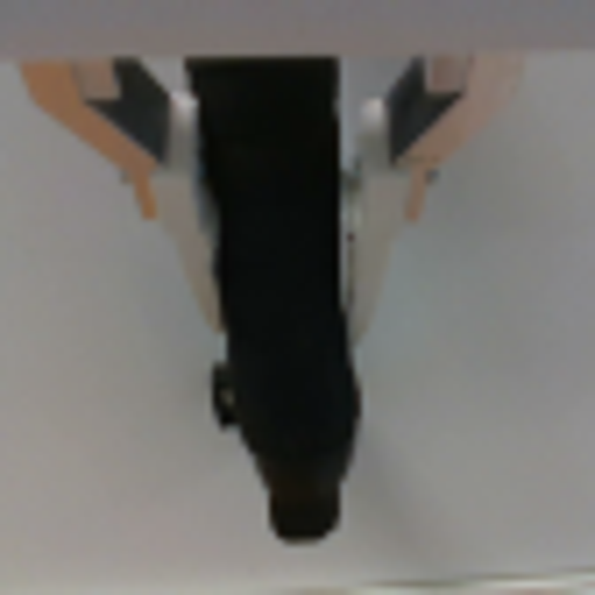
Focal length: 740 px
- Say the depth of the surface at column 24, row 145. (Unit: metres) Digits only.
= 0.288
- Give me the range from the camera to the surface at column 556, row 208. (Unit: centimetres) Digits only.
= 31.3
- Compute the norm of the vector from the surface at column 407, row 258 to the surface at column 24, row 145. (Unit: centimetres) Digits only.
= 15.6
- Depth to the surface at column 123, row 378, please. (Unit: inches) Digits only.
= 11.9
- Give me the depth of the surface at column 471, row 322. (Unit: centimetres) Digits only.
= 31.5
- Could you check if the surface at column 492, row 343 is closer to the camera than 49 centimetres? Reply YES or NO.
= YES.
